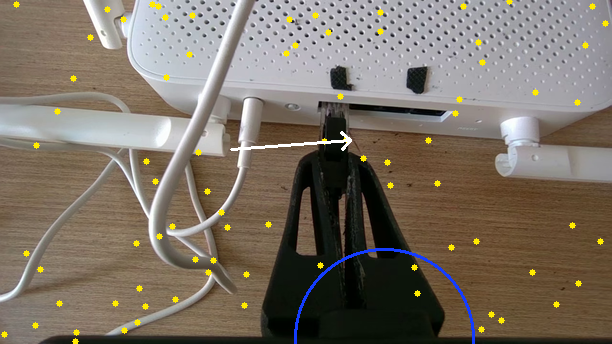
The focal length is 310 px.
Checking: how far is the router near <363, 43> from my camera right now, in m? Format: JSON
{"result_m": 0.121}

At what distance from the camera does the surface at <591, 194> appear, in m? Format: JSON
{"result_m": 0.145}

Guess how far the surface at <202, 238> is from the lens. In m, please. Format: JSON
{"result_m": 0.138}

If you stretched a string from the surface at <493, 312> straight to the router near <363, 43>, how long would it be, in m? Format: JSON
{"result_m": 0.126}

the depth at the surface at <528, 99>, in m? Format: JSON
{"result_m": 0.117}

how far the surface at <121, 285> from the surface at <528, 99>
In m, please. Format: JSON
{"result_m": 0.182}

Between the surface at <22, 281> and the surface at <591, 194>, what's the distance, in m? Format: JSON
{"result_m": 0.246}

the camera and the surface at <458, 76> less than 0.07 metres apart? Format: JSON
{"result": false}

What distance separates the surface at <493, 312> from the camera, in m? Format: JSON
{"result_m": 0.133}

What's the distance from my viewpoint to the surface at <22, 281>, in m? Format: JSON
{"result_m": 0.116}

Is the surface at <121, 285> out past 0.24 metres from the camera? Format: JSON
{"result": false}

